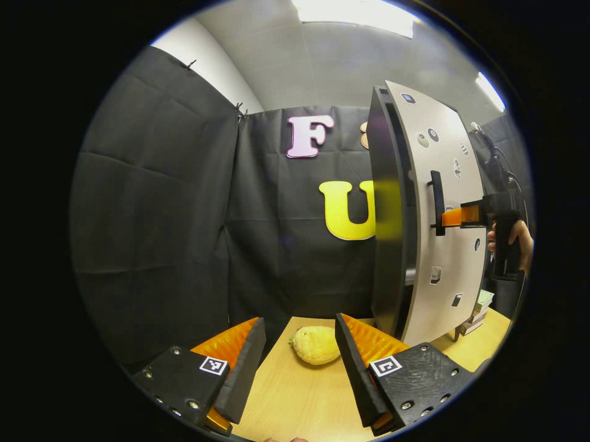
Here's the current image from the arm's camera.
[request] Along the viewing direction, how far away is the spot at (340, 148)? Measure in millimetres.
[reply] Roughly 1037 millimetres.
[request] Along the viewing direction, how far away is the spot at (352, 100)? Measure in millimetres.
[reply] Roughly 2399 millimetres.
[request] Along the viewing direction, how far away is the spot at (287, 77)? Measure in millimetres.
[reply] Roughly 2082 millimetres.
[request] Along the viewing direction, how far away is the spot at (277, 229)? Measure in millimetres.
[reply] Roughly 1037 millimetres.
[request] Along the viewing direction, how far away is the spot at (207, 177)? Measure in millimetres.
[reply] Roughly 1017 millimetres.
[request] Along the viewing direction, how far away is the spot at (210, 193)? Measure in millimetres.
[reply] Roughly 1036 millimetres.
